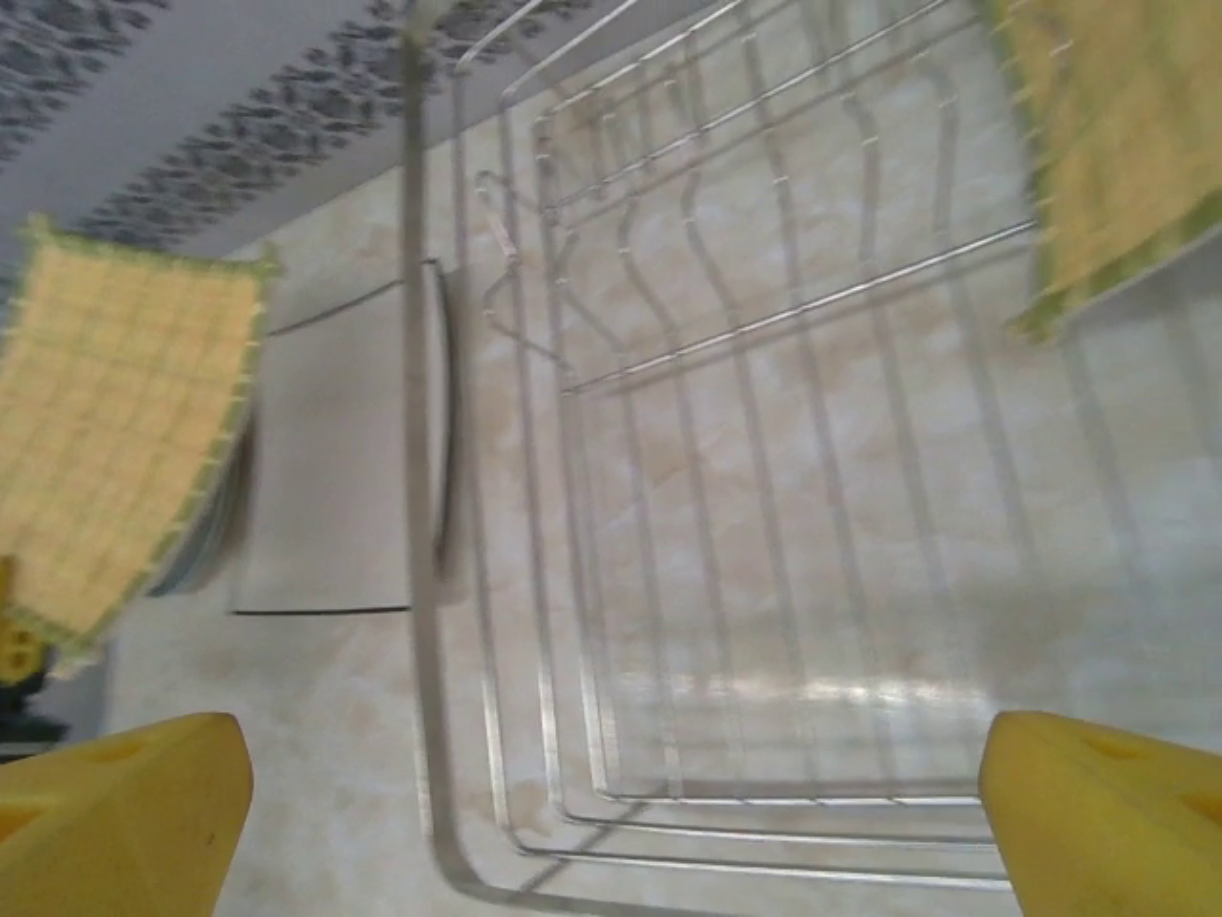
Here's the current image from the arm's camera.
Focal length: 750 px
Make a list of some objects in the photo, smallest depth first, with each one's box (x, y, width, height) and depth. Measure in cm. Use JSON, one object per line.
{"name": "yellow checkered cloth", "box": [991, 0, 231, 340], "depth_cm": 22.1}
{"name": "metal wire dish rack", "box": [405, 0, 817, 915], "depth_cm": 33.7}
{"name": "yellow checkered cloth", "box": [0, 218, 277, 439], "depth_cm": 40.8}
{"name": "white cutting board", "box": [233, 267, 216, 346], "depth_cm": 53.0}

